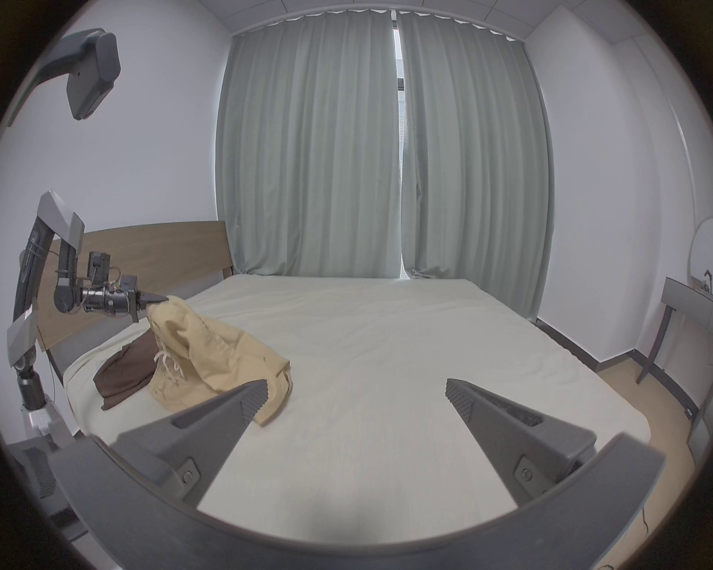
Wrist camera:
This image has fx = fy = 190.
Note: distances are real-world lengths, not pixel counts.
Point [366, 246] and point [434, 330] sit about 2.9 ft from each other.
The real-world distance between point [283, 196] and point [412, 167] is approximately 3.2 ft.
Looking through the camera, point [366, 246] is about 4.7 ft away.
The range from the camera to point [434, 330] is 2.3 ft.
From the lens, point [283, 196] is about 4.4 ft away.
